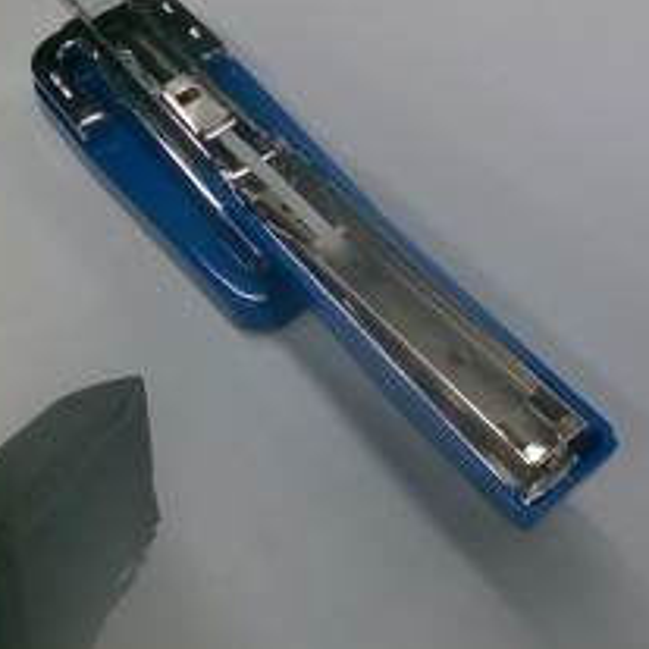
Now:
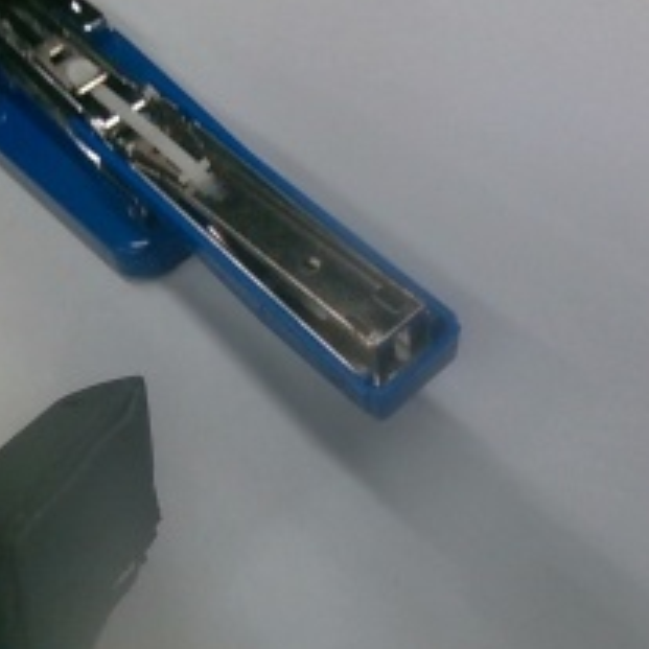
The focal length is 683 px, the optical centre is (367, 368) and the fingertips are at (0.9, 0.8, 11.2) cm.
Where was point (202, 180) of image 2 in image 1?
[337, 247]
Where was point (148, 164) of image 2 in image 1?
[279, 224]
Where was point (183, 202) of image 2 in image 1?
[316, 270]
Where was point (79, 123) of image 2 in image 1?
[206, 170]
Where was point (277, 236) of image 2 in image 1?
[420, 321]
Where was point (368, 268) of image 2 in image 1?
[519, 368]
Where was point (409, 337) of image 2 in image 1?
[564, 451]
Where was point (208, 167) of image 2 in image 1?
[344, 233]
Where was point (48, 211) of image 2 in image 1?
[160, 247]
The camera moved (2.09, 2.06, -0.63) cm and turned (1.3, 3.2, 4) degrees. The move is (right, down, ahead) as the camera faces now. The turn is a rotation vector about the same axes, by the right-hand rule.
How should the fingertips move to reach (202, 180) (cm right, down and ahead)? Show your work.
In image 1: (337, 247)
Lens distortion: small
Without the rotation = (337, 247) rotated by (-1.3, -3.2, -4) degrees = (291, 266)
Parallax in x = 291 - 202 = 89 px
Pixels from centre = 291 - 367 = -76 px
Depth = (focal length × move right - pixels from centre × move ahead) / parallax = (683 × 2.09 - (-76) × (-0.63)) / 89 = (1427.47 - 47.88) / 89 = 1379.59 / 89 = 15.5 cm
Right of the camera = (x - centre x) × depth / focal length = (202 - 367) × 15.5 / 683 = -3.7 cm
Down from the camera = (y - centre y) × depth / focal length = (180 - 368) × 15.5 / 683 = -4.3 cm
From the fingertips = (right, down, depth) - fingertips = (-3.7, -4.3, 15.5) - (0.9, 0.8, 11.2) = (-4.6, -5.1, 4.3) cm
Between the fingers? no
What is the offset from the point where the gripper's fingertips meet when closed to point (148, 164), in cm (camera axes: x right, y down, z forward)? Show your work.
In image 1: (279, 224)
Lens distortion: small
Without the rotation = (279, 224) rotated by (-1.3, -3.2, -4) degrees = (231, 247)
Parallax in x = 231 - 148 = 83 px
Pixels from centre = 231 - 367 = -136 px
Depth = (focal length × move right - pixels from centre × move ahead) / parallax = (683 × 2.09 - (-136) × (-0.63)) / 83 = (1427.47 - 85.68) / 83 = 1341.79 / 83 = 16.2 cm
Right of the camera = (x - centre x) × depth / focal length = (148 - 367) × 16.2 / 683 = -5.2 cm
Down from the camera = (y - centre y) × depth / focal length = (164 - 368) × 16.2 / 683 = -4.8 cm
From the fingertips = (right, down, depth) - fingertips = (-5.2, -4.8, 16.2) - (0.9, 0.8, 11.2) = (-6.1, -5.6, 5.0) cm
Between the fingers? no
